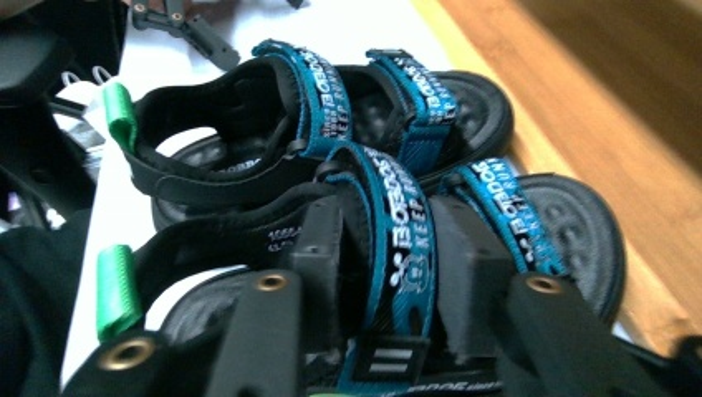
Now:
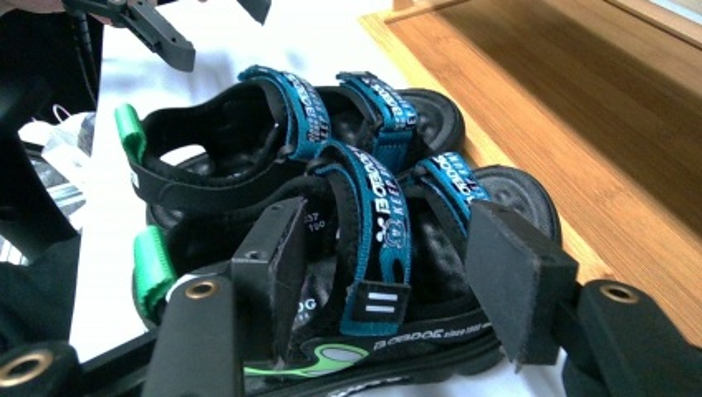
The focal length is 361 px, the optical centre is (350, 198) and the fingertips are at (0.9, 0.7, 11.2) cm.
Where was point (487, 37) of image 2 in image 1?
[551, 8]
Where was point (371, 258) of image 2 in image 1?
[381, 306]
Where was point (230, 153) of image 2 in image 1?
[243, 136]
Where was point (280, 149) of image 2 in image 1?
[290, 144]
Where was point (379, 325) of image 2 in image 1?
[387, 385]
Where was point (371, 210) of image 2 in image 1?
[387, 244]
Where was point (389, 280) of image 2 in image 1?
[403, 332]
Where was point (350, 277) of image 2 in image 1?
[356, 324]
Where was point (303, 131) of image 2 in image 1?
[317, 125]
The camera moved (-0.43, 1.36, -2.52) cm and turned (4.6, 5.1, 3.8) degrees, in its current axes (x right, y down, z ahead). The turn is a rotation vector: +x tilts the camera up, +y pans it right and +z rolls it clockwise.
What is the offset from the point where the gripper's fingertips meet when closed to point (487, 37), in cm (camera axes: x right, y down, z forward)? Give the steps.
Match in image 1: (551, 8)
Lens distortion: small
With the camera's turn undone = (551, 8) rotated by (-4.6, -5.1, -3.8) degrees = (493, 40)
Shift in x = 493 − 487 = 6 px, too small to triangulate
Depth by eye ≈ 30.8 cm
Right of the camera ≈ 11.8 cm
Down from the camera ≈ -13.9 cm
Offset = (right, down, depth) − fingertips = (11.8, -13.9, 30.8) − (0.9, 0.7, 11.2) = (10.9, -14.6, 19.6) cm
Would the fingertips close on that exact spot? no
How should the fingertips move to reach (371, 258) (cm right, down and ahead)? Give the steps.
Match in image 1: (381, 306)
Lens distortion: small
With the camera's turn undone = (381, 306) rotated by (-4.6, -5.1, -3.8) degrees = (357, 337)
Shift in y = 337 − 258 = 79 px
Pixels from centre = 337 − 198 = 139 px
Depth = (focal length × move down − pixels from centre × move ahead) / shift = (361 × 1.36 − 139 × (-2.52)) / 79 = (490.96 − (-350.28)) / 79 = 841.24 / 79 = 10.6 cm
Right of the camera = (x − centre x) × depth / focal length = (371 − 350) × 10.6 / 361 = 0.6 cm
Down from the camera = (y − centre y) × depth / focal length = (258 − 198) × 10.6 / 361 = 1.8 cm
Offset = (right, down, depth) − fingertips = (0.6, 1.8, 10.6) − (0.9, 0.7, 11.2) = (-0.3, 1.1, -0.6) cm
Would the fingertips close on that exact spot? yes
